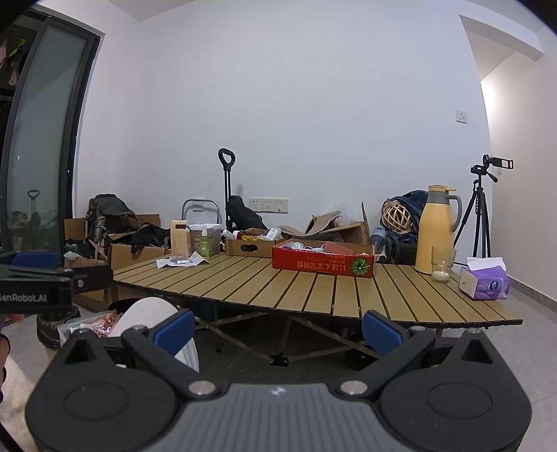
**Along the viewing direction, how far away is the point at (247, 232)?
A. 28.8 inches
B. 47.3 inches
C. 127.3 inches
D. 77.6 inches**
B. 47.3 inches

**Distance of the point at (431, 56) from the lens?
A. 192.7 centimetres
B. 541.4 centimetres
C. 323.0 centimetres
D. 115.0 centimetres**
D. 115.0 centimetres

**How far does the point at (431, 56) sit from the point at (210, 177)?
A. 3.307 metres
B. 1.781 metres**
B. 1.781 metres

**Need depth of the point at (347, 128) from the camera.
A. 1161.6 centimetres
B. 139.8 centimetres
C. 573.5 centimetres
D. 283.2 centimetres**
B. 139.8 centimetres

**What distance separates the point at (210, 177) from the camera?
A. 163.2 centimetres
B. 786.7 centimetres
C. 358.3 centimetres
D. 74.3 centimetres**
A. 163.2 centimetres

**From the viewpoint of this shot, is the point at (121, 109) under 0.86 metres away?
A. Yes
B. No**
B. No

